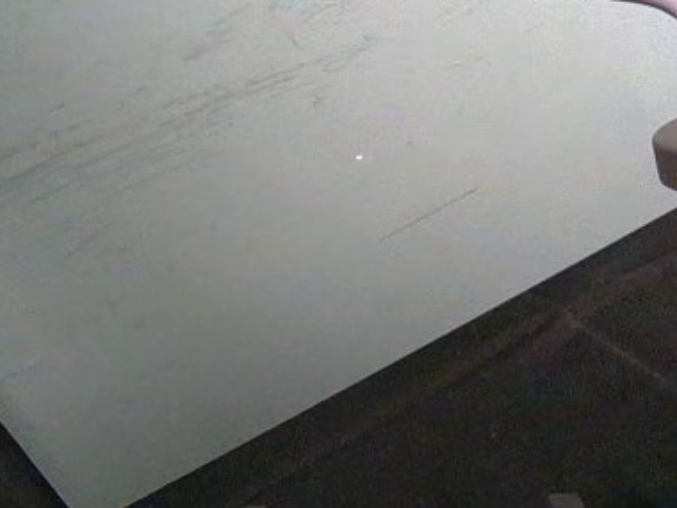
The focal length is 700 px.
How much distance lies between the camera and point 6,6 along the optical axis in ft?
1.89

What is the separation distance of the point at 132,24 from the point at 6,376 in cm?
34.3

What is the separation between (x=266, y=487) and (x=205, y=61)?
38.9 cm

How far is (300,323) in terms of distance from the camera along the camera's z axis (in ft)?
2.41

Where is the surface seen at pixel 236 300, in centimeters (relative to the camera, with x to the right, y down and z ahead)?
(-10.1, 4.6, 70.8)

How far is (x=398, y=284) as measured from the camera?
75.3 centimetres

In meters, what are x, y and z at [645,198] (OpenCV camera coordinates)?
(0.366, -0.065, 0.812)

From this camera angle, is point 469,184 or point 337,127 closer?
point 337,127

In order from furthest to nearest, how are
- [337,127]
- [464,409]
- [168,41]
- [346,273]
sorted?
[346,273]
[337,127]
[168,41]
[464,409]

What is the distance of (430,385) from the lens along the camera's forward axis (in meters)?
0.42

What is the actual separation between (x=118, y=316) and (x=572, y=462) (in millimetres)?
478

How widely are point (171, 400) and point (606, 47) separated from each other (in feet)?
1.93

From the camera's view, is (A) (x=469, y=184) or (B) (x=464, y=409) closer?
(B) (x=464, y=409)

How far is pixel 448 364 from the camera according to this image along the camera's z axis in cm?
42.9

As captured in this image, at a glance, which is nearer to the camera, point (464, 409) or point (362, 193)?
point (464, 409)

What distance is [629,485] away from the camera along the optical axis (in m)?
0.30

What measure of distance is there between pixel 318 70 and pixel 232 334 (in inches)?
10.77

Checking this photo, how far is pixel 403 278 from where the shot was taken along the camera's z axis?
0.75m

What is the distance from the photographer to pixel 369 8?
655mm

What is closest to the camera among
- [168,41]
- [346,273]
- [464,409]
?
[464,409]

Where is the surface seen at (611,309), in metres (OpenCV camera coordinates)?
(0.163, 0.033, 0.408)

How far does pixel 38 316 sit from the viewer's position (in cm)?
66.0

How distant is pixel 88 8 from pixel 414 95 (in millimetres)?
304
